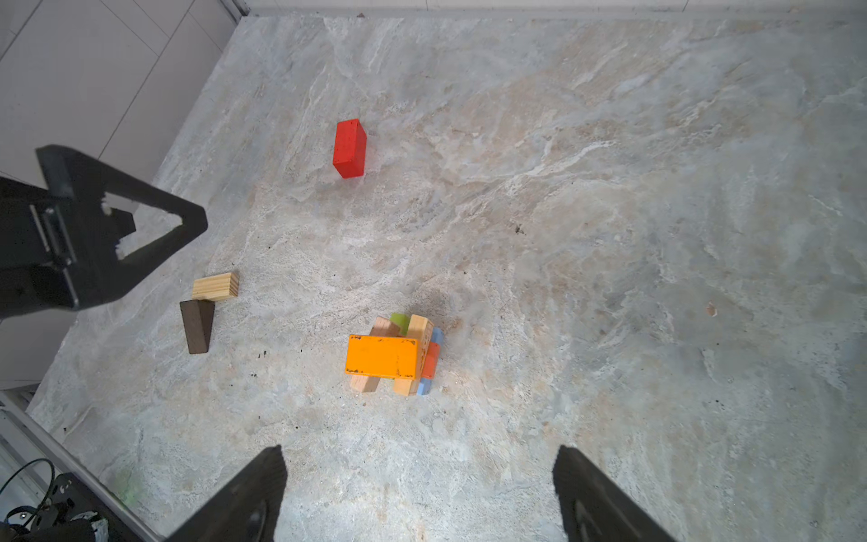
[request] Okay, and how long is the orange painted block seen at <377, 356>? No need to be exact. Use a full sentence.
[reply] The actual length of the orange painted block seen at <377, 356> is close to 6 cm.
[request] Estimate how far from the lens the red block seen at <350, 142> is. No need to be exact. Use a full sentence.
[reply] The red block seen at <350, 142> has a depth from the camera of 38 cm.
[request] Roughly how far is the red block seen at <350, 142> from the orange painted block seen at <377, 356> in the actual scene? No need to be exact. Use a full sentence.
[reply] The red block seen at <350, 142> and the orange painted block seen at <377, 356> are 27 cm apart.
